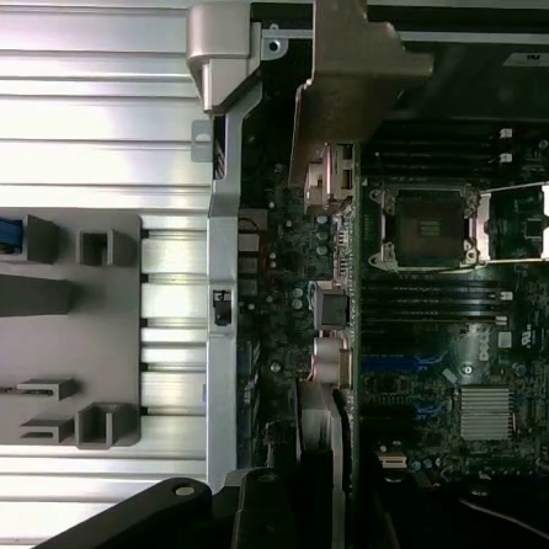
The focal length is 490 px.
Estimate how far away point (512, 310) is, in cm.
41.8
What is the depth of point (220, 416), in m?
0.266
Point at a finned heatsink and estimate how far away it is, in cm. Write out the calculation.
Position in the image: (486, 411)
Opposite edges: (484, 387), (484, 440)
Size in pixels = 440 - 387 = 53 px
Real size: about 4.6 cm
Depth = focal length * real size / size in pixels = 490 * 4.6 / 53 = 42.5 cm
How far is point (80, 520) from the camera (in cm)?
43.6
